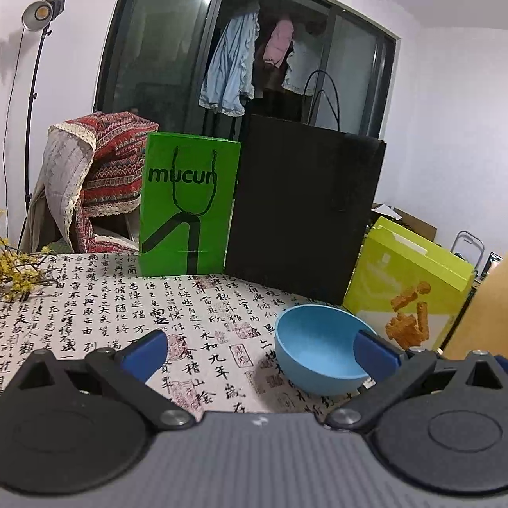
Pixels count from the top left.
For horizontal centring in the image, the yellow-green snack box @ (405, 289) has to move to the left.
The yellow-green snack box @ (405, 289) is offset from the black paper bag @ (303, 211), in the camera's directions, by 169 millimeters to the right, 143 millimeters down and 85 millimeters back.
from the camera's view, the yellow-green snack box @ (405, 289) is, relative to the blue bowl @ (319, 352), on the right.
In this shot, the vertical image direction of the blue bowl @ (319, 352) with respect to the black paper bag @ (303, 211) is down.
